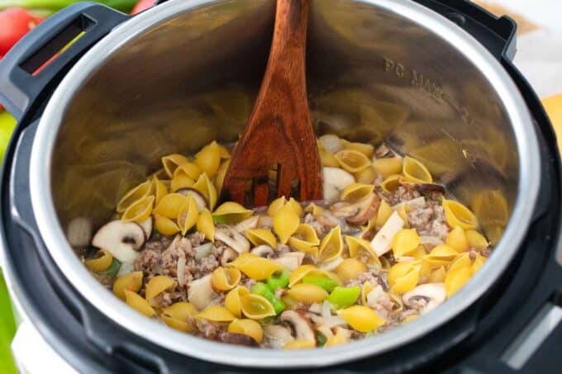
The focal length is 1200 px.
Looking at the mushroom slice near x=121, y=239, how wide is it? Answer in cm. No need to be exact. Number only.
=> 3
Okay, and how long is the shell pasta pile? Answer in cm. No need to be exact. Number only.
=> 21
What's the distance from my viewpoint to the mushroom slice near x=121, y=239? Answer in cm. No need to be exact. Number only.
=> 63
